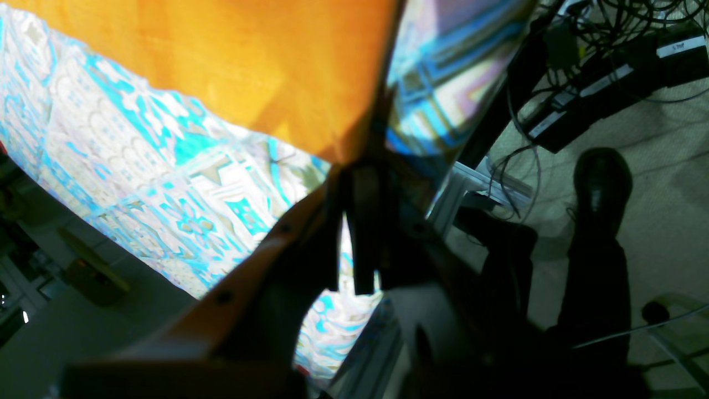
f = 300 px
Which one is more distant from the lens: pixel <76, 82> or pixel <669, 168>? The farther one is pixel <669, 168>.
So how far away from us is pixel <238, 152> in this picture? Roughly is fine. Roughly 149 millimeters from the viewpoint.
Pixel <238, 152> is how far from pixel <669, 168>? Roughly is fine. Close to 1010 millimeters.
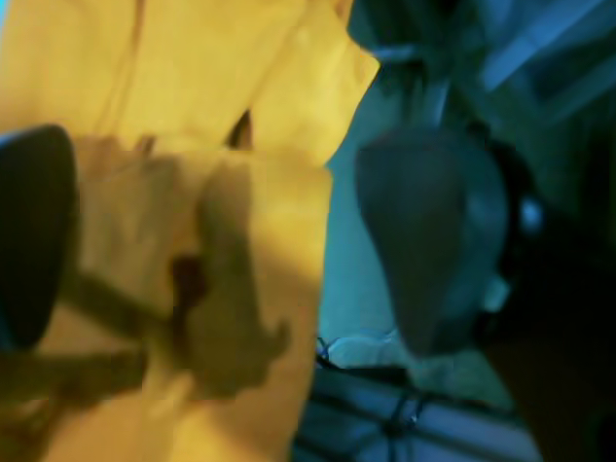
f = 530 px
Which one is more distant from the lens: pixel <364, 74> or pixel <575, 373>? The farther one is pixel <364, 74>.
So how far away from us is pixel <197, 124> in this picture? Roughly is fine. Roughly 228 millimeters from the viewpoint.
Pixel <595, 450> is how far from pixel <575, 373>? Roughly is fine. Close to 9 millimeters.
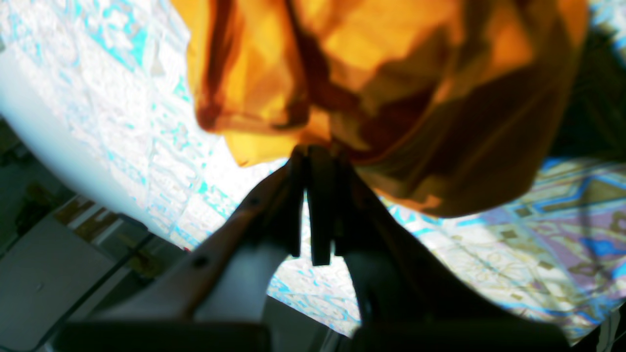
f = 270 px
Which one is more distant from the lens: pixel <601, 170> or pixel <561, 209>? The farther one is pixel <561, 209>.
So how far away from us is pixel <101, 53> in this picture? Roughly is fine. Roughly 267 millimeters from the viewpoint.
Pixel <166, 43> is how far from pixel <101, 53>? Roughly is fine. Close to 121 millimeters.
